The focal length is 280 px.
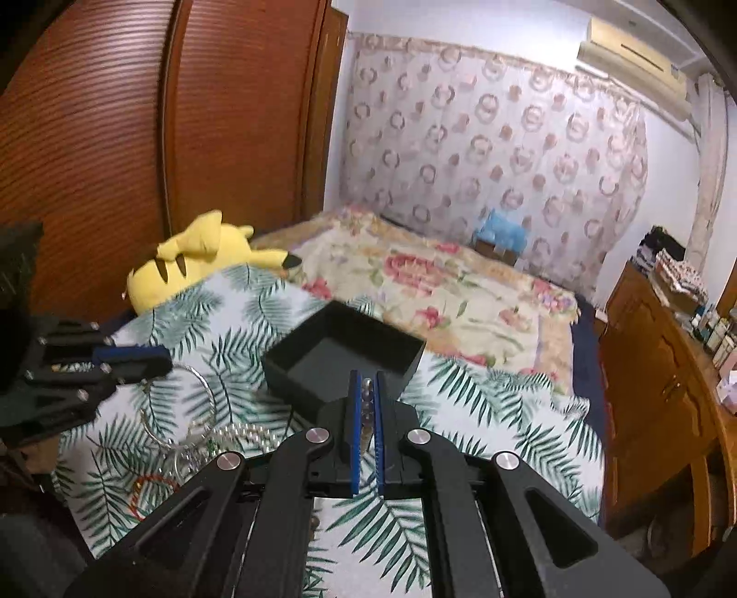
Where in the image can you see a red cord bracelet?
(155,483)

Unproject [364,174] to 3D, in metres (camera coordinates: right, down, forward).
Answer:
(-0.025, -1.107, 2.129)

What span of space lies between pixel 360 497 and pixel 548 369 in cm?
81.0

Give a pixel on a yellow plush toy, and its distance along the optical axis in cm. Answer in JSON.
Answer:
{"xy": [194, 262], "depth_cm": 66.4}

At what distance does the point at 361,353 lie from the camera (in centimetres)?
35.7

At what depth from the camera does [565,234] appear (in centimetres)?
156.4

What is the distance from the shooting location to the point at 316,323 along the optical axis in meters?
0.337

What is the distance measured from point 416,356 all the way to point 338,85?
96.72 inches

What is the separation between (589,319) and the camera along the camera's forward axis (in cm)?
103.8

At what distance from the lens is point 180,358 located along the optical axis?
309 mm

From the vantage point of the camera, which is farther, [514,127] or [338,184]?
[338,184]

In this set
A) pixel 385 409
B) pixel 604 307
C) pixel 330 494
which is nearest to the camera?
pixel 330 494

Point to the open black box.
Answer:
(281, 368)

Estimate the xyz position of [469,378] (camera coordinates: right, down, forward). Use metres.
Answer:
(0.133, 0.089, 0.346)

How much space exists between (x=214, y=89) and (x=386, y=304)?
1.009m

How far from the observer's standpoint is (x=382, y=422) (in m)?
0.089

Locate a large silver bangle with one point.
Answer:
(203, 391)

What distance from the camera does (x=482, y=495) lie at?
0.062 meters

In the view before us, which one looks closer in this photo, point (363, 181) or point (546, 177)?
point (546, 177)

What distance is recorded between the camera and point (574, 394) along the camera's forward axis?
2.255 feet

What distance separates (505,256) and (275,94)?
1.621m

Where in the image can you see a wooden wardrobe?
(115, 138)
